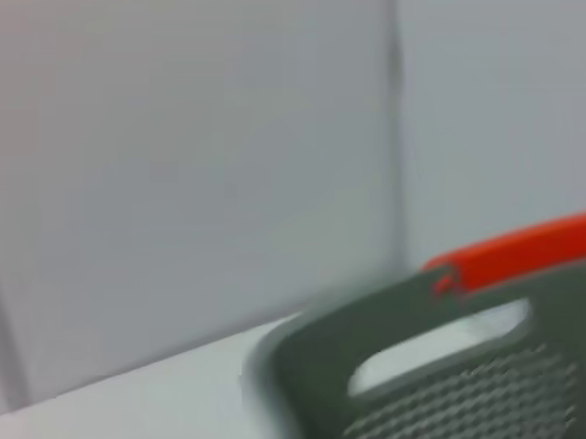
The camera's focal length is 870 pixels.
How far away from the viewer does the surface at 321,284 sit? Approximately 82.7 cm.
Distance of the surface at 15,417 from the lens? Approximately 73.1 cm.
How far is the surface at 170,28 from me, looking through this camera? Approximately 67.9 cm.
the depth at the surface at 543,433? Approximately 54.8 cm.
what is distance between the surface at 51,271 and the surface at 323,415 Approximately 33.1 cm.
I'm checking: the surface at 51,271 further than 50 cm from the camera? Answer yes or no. Yes.
